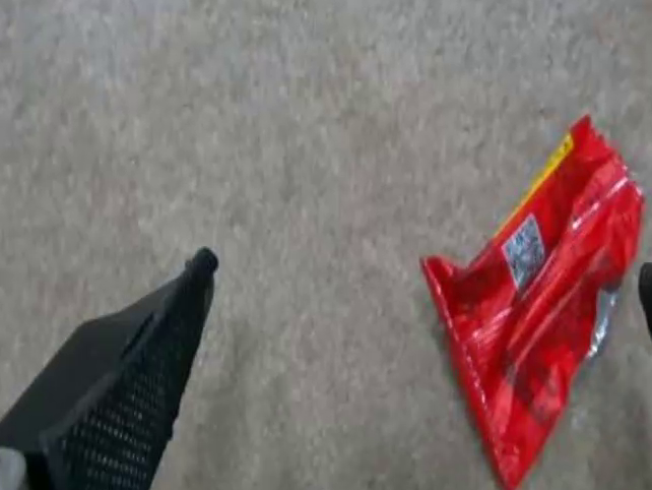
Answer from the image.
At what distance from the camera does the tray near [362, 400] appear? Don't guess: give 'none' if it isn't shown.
none
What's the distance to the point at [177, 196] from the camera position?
0.18 m
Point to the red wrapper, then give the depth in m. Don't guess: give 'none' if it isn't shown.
[538, 313], 0.14 m
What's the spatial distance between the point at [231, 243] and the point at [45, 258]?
0.07 m
